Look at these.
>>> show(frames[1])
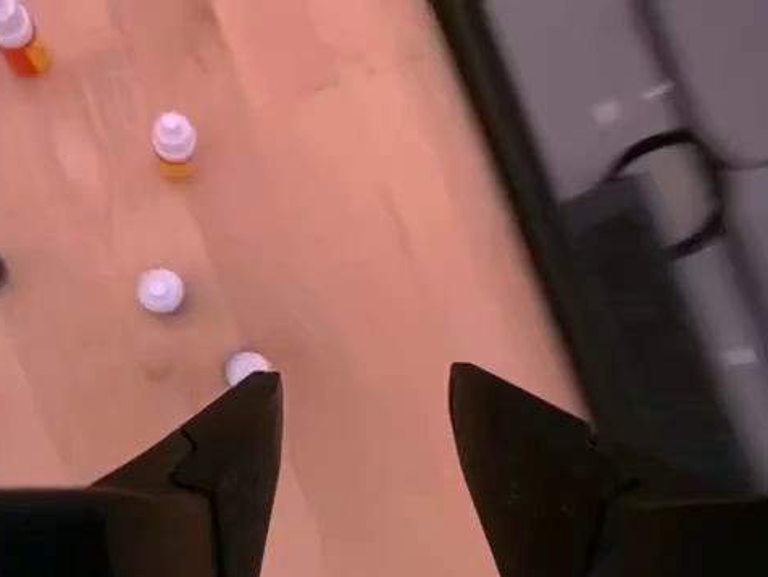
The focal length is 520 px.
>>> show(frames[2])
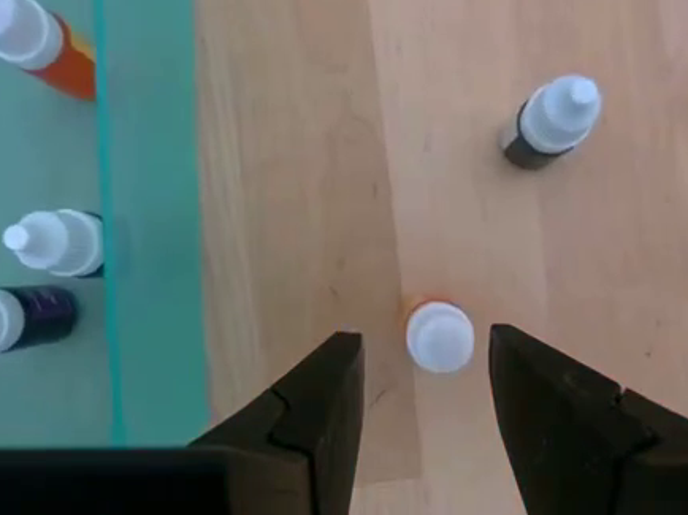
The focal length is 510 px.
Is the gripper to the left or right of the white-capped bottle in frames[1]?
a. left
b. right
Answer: b
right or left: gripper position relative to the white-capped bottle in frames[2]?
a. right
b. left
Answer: a
